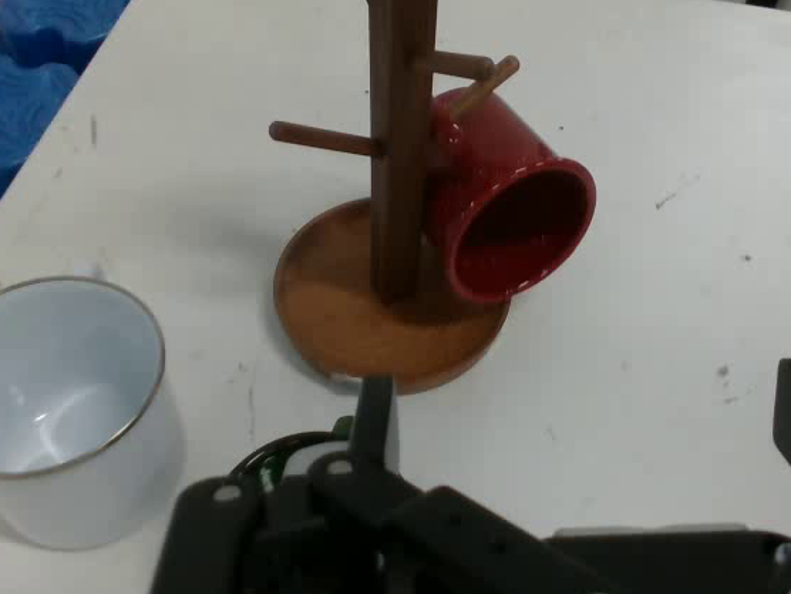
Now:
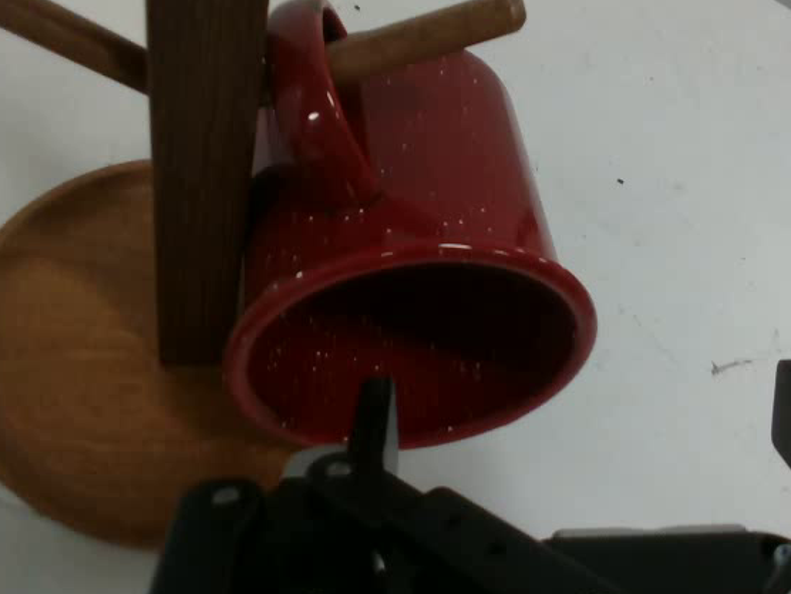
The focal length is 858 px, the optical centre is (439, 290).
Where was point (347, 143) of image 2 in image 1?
[466, 144]
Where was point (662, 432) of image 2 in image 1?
[643, 248]
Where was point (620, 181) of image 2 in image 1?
[560, 128]
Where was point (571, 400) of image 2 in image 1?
[589, 251]
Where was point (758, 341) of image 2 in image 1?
[674, 183]
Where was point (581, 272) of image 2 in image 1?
hidden
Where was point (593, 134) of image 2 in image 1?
[532, 108]
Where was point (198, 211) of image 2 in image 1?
[404, 204]
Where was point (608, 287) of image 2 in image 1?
hidden
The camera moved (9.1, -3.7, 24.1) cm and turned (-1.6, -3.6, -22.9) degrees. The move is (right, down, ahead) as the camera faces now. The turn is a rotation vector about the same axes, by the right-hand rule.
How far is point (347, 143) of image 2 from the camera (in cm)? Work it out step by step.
Same point in image 1: (466, 144)
Lens distortion: small
With the camera's turn undone = (466, 144) rotated by (1.6, 3.6, 22.9) degrees = (579, 152)
Parallax in x = 579 - 347 = 232 px
Pixels from centre = 579 - 439 = 140 px
Depth = (focal length * move right - pixels from centre * move ahead) / parallax = (858 * 9.1 - 140 * 24.1) / 232 = (7807.8 - 3374) / 232 = 4433.8 / 232 = 19.1 cm
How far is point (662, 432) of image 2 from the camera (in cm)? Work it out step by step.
Same point in image 1: (643, 248)
Lens distortion: small
With the camera's turn undone = (643, 248) rotated by (1.6, 3.6, 22.9) degrees = (705, 319)
Parallax in y = 319 - 432 = -113 px
Pixels from centre = 319 - 290 = 29 px
Depth = (focal length * move down - pixels from centre * move ahead) / parallax = (858 * (-3.7) - 29 * 24.1) / (-113) = (-3174.6 - 698.9) / (-113) = -3873.5 / (-113) = 34.3 cm
